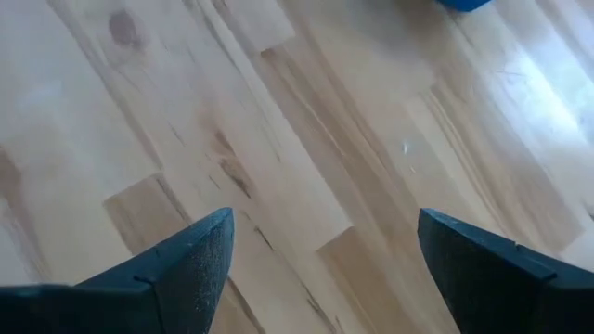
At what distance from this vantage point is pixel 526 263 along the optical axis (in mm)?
66

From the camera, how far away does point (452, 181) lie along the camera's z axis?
0.234m

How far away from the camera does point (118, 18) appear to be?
21.2 centimetres

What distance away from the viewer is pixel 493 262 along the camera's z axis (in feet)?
0.231

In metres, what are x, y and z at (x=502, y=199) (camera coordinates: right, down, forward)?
(0.160, 0.025, 0.238)

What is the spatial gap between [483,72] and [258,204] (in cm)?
21.9

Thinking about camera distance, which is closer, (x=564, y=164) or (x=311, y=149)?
(x=311, y=149)

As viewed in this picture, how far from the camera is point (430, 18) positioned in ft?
0.843

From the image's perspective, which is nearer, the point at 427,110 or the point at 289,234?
the point at 289,234

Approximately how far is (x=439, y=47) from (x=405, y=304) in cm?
20.8

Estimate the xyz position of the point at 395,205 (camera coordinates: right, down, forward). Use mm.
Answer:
(69, 28, 222)

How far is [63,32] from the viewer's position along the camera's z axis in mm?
203

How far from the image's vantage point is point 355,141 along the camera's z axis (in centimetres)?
22.6

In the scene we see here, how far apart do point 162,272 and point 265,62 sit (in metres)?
0.191

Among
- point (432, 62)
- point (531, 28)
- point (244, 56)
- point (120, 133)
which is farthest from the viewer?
point (531, 28)

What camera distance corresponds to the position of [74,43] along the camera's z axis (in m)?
0.203

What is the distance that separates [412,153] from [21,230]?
10.41 inches
